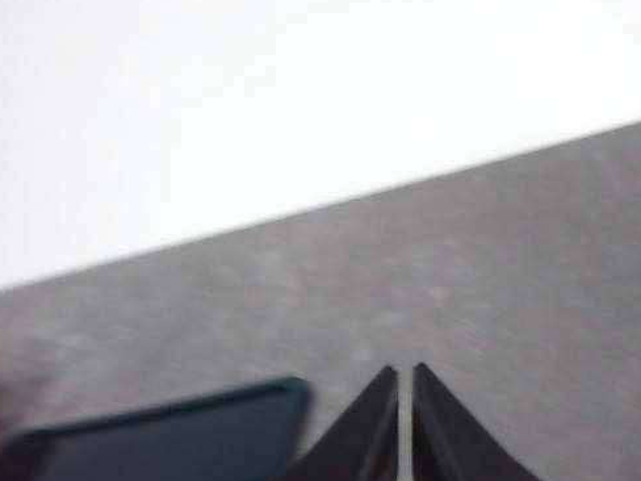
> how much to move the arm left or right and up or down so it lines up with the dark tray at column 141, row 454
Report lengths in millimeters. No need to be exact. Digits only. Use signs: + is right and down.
[-183, 218]
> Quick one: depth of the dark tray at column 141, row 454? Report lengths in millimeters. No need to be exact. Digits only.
418
